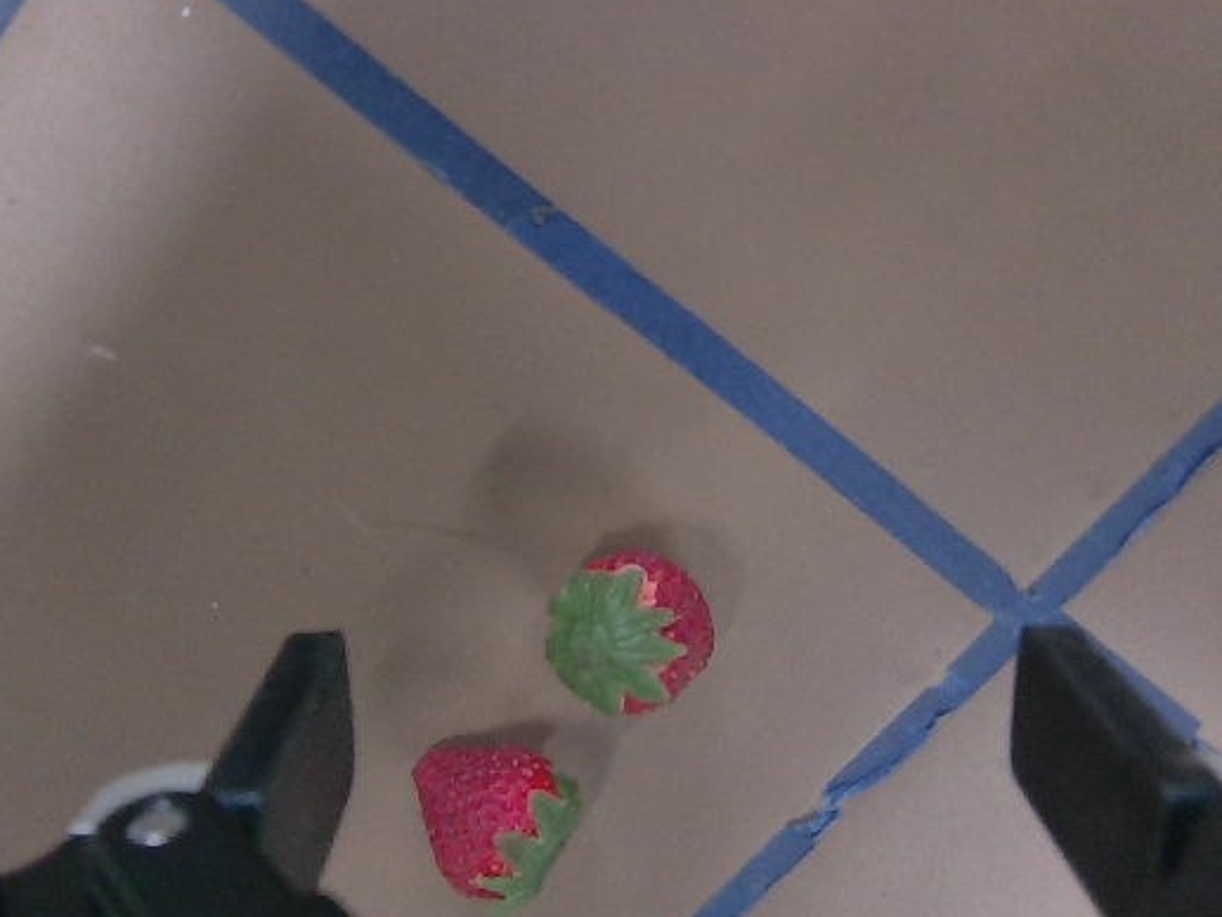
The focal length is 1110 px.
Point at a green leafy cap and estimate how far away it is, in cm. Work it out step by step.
Pixel: (608, 644)
Endpoints: (596, 572), (626, 694)
Apparent size = √((626 − 596)² + (694 − 572)²) = 126 px
Physical size ≈ 2.4 cm
Distance from the camera = focal length × physical size / apparent size = 1110 × 2.4 / 126 = 21.1 cm
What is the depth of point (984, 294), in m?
0.220
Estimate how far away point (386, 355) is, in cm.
21.8
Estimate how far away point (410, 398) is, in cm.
22.1
